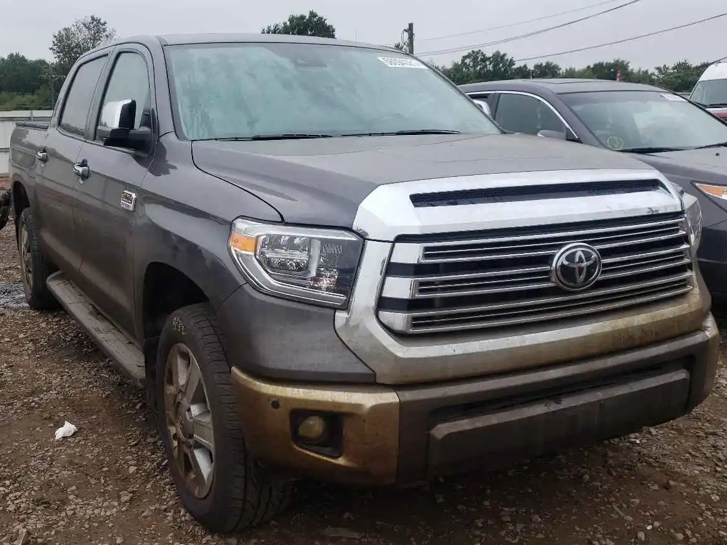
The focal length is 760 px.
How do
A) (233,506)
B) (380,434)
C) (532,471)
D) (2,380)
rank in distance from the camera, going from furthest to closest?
(2,380) > (532,471) > (233,506) > (380,434)

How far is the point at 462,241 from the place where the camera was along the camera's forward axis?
2249 mm

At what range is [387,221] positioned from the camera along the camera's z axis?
7.27 ft

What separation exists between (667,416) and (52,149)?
377 cm

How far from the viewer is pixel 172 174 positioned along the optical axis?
294cm

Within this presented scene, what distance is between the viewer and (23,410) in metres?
3.97

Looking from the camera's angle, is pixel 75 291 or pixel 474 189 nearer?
pixel 474 189

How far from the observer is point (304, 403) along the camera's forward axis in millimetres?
2222

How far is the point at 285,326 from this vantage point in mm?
2239

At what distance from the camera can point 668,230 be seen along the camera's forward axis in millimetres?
2706

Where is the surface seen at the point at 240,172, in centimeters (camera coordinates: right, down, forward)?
(-43, -36, 268)

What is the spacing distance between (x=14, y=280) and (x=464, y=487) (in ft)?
17.1

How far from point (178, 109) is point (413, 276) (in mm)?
1588

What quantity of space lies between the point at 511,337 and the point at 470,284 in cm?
21

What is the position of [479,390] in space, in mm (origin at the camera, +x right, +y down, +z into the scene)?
(338, 345, 2278)

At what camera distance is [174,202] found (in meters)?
2.82

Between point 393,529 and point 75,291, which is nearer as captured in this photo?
point 393,529

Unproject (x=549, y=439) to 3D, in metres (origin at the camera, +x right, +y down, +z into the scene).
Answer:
(0.57, 0.51, 2.40)

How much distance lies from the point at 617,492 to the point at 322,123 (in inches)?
76.8

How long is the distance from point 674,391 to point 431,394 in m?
0.96

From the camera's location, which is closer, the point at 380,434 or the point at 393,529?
the point at 380,434

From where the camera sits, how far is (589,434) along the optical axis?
8.18ft

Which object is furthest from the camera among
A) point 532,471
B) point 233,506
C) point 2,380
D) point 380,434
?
point 2,380
